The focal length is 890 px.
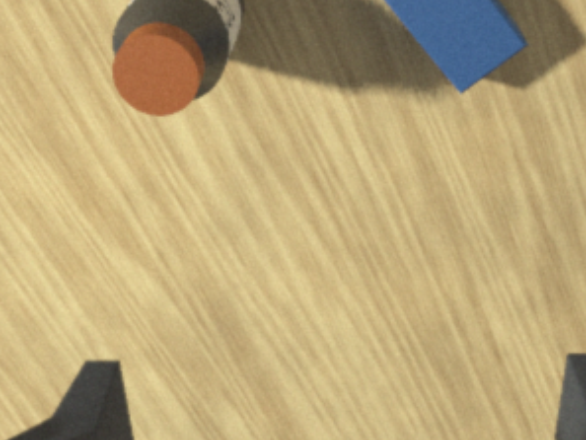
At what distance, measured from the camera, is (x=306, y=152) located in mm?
422

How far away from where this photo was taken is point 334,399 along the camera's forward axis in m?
0.496

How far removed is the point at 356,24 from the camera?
1.277ft

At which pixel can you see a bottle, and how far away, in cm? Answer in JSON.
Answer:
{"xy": [176, 34], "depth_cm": 31.2}

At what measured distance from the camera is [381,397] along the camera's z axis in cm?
49.4

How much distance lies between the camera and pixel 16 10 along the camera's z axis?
39.7 centimetres

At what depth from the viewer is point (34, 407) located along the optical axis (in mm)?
512

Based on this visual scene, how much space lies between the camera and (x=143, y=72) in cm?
31.3

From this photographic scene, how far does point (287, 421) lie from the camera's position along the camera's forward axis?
1.661 feet
